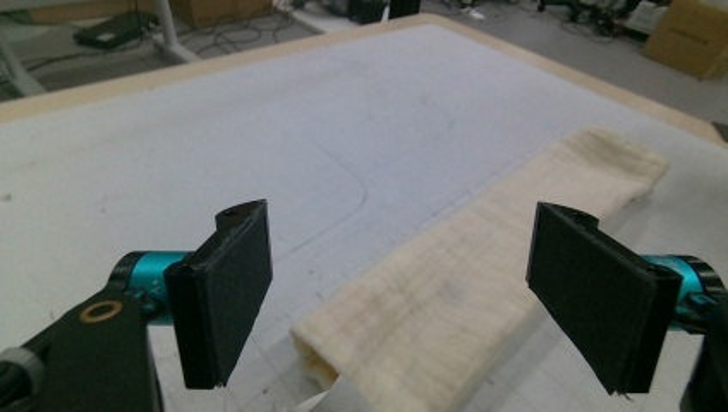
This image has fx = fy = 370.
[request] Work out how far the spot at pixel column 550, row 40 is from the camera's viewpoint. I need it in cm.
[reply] Approximately 258.2 cm.
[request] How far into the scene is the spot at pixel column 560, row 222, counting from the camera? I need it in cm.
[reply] About 9.2 cm.
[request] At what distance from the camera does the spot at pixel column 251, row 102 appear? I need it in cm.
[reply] 33.3 cm, roughly.
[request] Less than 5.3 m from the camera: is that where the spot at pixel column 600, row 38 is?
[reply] Yes
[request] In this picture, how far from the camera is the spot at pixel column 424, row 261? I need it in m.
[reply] It's about 0.197 m away.
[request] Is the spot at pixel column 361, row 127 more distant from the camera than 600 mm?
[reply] No
